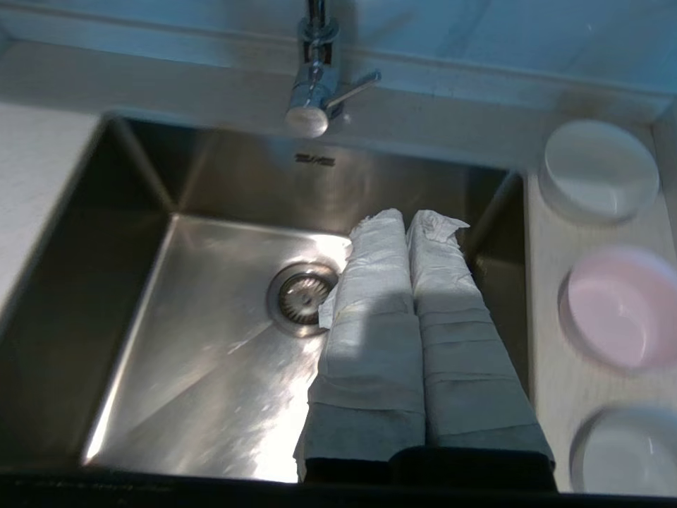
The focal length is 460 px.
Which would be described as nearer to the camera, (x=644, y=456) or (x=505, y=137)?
(x=644, y=456)

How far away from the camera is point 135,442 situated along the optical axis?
59.6cm

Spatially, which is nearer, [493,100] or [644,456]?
[644,456]

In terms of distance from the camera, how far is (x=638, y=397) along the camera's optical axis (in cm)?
39.8

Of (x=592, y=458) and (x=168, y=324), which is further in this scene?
(x=168, y=324)

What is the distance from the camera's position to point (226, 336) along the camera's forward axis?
663mm

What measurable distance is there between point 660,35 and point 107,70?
25.73 inches

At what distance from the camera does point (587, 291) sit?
0.46 m

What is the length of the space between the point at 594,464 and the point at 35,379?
21.68 inches

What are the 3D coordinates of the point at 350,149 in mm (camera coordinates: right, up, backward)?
(16, 127, -556)

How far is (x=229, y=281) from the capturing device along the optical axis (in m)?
0.71

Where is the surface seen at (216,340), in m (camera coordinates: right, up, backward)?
(-0.174, -0.124, -0.661)

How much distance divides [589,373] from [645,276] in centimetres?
12.6

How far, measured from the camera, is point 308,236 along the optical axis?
0.74 meters

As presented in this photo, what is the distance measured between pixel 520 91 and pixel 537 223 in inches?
6.93

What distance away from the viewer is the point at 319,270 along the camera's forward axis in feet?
2.32

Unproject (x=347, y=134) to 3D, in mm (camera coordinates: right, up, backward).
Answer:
(11, 146, -554)

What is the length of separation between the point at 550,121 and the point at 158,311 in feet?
1.99

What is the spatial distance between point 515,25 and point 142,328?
626mm

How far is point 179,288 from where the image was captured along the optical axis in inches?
27.67

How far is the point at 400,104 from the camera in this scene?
0.58m
